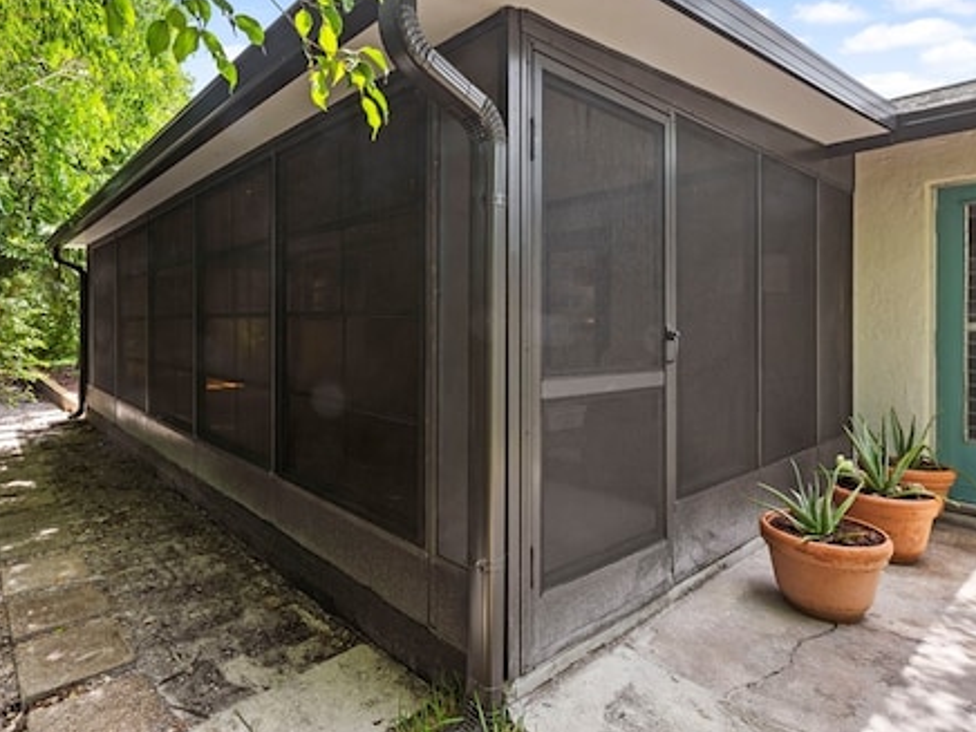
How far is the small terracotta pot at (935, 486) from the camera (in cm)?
333.2
